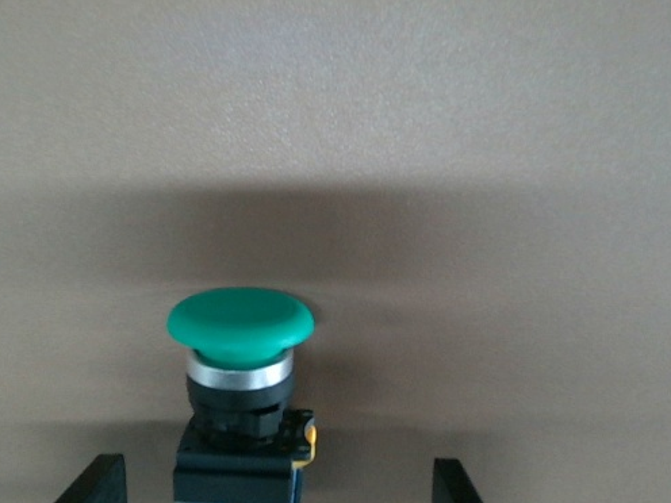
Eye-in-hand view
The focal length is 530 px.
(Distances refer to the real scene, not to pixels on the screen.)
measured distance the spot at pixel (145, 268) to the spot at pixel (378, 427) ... 8.9 centimetres
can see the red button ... false
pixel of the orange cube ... not found
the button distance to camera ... 13.1 centimetres
